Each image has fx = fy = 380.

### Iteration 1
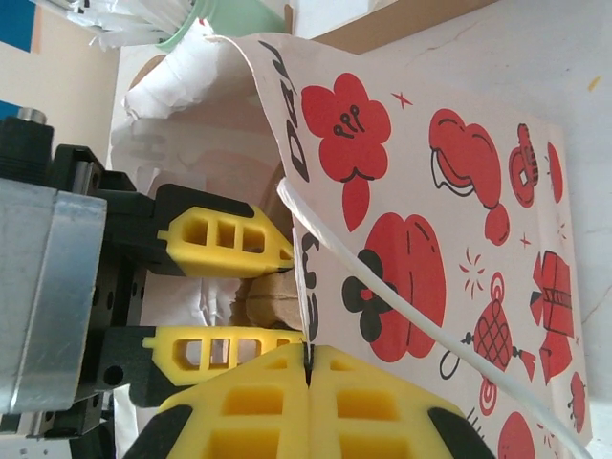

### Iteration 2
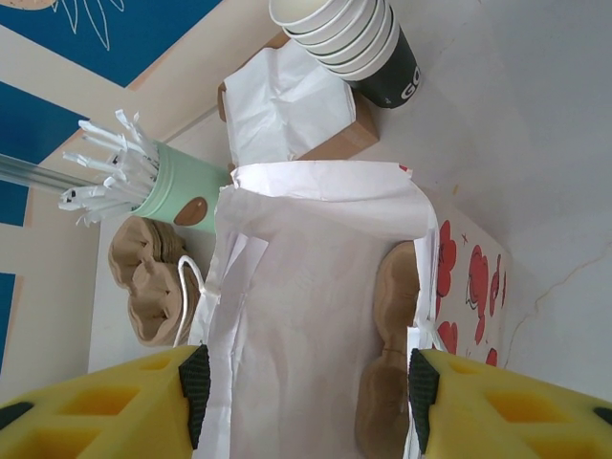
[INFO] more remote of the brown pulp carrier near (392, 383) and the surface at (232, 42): surface at (232, 42)

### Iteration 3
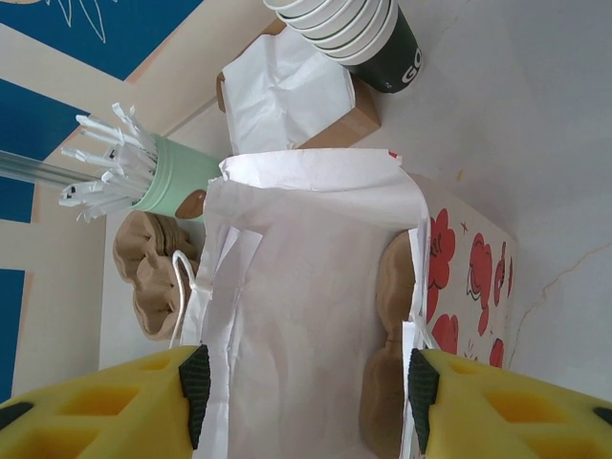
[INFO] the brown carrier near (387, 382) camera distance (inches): 13.7

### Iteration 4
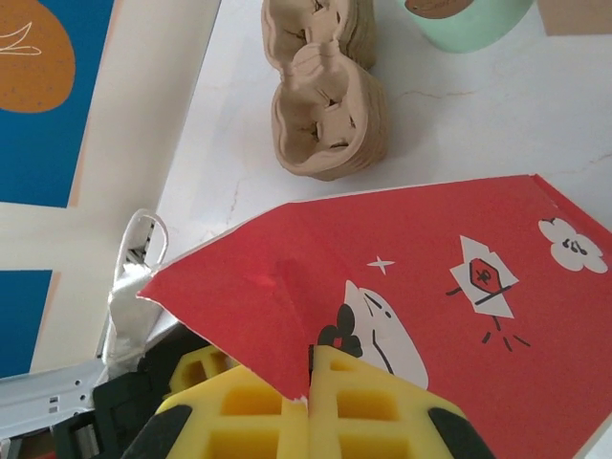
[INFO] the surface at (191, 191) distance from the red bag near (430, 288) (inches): 21.7
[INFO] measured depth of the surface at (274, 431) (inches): 2.3
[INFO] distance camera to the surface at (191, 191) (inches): 25.1
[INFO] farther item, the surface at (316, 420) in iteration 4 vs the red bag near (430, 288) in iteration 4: red bag near (430, 288) in iteration 4
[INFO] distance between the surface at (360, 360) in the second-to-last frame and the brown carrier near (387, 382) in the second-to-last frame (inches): 1.2
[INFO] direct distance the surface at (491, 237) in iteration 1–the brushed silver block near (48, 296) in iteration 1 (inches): 7.5
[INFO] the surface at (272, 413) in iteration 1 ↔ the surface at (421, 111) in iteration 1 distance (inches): 5.6
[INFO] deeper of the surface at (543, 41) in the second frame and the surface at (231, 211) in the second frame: surface at (543, 41) in the second frame
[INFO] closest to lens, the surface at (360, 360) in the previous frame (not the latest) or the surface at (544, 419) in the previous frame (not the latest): surface at (544, 419) in the previous frame (not the latest)
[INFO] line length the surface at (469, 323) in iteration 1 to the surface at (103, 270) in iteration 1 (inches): 6.1
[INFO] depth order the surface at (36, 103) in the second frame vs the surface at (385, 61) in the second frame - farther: surface at (36, 103) in the second frame
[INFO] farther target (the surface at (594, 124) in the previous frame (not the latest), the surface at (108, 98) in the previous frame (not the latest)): surface at (108, 98) in the previous frame (not the latest)
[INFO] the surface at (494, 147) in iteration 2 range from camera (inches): 15.0
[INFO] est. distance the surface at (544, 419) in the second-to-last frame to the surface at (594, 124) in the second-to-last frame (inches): 13.8
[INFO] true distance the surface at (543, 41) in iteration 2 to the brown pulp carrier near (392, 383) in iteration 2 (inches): 14.6
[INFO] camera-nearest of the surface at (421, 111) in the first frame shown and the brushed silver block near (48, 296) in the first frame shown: brushed silver block near (48, 296) in the first frame shown
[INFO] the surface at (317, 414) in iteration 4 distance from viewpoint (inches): 2.4
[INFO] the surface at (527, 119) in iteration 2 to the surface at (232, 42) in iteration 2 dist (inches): 17.3
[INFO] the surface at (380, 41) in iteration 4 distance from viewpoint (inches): 16.5
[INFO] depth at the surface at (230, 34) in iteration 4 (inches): 23.5
